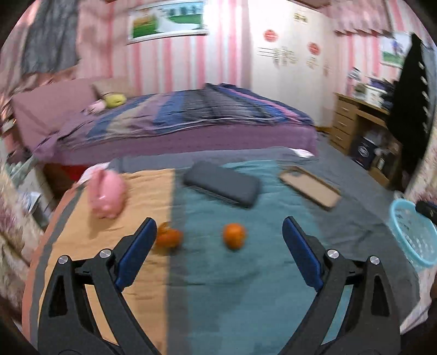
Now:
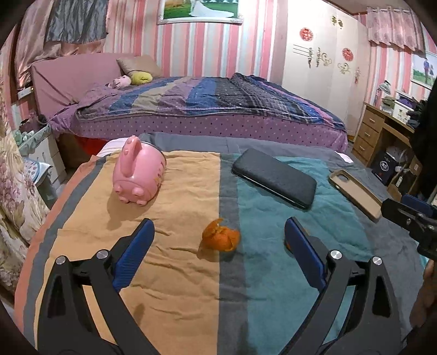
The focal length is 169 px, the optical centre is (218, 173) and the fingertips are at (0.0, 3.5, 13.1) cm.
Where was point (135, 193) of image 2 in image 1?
[105, 209]
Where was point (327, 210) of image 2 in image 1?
[272, 206]
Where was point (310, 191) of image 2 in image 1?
[252, 191]
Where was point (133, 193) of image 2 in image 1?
[104, 209]
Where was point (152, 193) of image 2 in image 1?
[118, 208]
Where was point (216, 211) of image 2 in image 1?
[166, 217]
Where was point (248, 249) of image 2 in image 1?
[191, 245]
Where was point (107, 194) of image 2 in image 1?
[87, 213]
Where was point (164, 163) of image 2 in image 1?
[126, 183]
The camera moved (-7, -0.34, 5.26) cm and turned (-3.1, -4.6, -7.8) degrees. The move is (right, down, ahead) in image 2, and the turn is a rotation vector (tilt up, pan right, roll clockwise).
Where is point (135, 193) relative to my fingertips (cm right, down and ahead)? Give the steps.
In image 1: (105, 209)
Lens distortion: too large to triangulate
Estimated depth ~ 19.9 cm
Right of the camera ~ -10.7 cm
Down from the camera ~ 2.5 cm
Offset = (right, down, depth) - fingertips = (-10.7, 2.5, 19.9) - (0.0, 3.5, 13.1) = (-10.7, -1.0, 6.8) cm
Would closing now pinch that exact spot? no
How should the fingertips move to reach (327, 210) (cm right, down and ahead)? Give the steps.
In image 1: (272, 206)
Lens distortion: too large to triangulate
Estimated depth ~ 23.8 cm
Right of the camera ~ 18.4 cm
Down from the camera ~ 6.2 cm
Offset = (right, down, depth) - fingertips = (18.4, 6.2, 23.8) - (0.0, 3.5, 13.1) = (18.4, 2.7, 10.7) cm
Would closing now pinch that exact spot? no
